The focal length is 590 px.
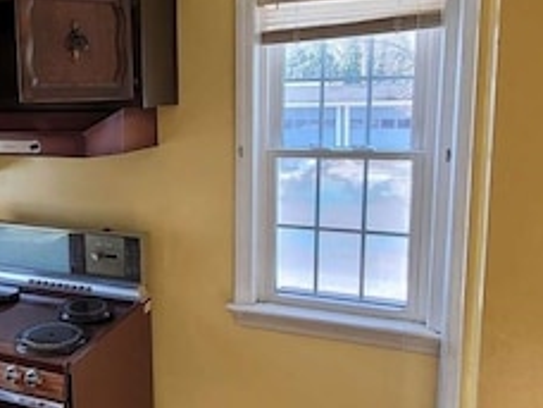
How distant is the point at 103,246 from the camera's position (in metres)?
2.24

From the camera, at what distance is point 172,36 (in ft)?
6.91

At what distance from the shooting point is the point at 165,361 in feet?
7.88

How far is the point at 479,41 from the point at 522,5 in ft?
1.38

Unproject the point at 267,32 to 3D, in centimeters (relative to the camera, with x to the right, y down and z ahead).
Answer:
(-3, -59, 210)

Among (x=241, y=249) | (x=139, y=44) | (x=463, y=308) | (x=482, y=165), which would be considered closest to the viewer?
(x=482, y=165)

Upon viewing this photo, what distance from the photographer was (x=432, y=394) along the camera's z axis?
220cm

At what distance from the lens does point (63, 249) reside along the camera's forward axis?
2.24 metres

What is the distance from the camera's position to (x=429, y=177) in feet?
6.99

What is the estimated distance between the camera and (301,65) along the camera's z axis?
2140mm

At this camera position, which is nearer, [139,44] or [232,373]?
[139,44]

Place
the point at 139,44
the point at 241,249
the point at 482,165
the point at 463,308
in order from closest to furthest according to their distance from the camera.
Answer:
the point at 482,165 < the point at 463,308 < the point at 139,44 < the point at 241,249

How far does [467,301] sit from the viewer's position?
1469 millimetres

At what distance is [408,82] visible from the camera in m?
2.09

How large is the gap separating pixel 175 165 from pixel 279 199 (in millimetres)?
403

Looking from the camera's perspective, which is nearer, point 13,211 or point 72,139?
point 72,139

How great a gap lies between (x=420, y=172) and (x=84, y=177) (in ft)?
3.99

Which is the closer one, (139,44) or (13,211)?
(139,44)

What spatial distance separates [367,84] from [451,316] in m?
0.77

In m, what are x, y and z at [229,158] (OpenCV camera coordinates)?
(-0.17, -0.16, 2.19)

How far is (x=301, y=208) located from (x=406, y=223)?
0.34 meters

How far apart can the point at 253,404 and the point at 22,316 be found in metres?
0.94

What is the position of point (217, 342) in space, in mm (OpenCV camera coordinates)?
(-225, 531, 2334)
